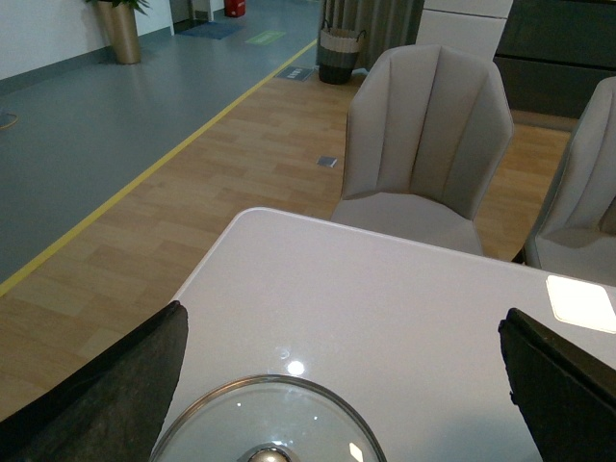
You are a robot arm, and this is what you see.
How much distance separates the camera from point (563, 252)? In centimetres, please. Leave out the unit.
Answer:
114
How much distance lies between point (150, 213) and point (235, 278), point to point? In centimetres, please. Leave out the unit.
Answer:
155
Compared with point (537, 265), is point (595, 406) closer to the camera? Reply YES or NO.
Answer:
YES
In terms of distance from the camera, by what margin does point (614, 227) exceed point (235, 278)? In centimetres, please. Leave out the unit.
Answer:
61
